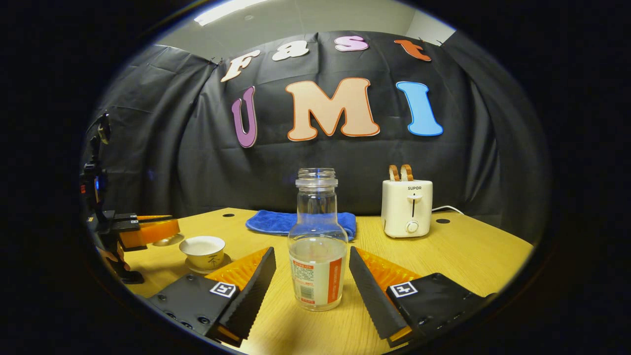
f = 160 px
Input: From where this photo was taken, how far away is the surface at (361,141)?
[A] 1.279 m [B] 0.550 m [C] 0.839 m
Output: B
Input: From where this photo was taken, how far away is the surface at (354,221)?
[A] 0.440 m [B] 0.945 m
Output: A
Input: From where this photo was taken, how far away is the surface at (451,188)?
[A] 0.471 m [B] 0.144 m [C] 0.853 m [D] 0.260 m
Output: A
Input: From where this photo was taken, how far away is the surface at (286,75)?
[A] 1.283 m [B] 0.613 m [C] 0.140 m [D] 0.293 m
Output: B
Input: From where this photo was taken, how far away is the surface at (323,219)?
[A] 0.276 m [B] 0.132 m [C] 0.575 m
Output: B
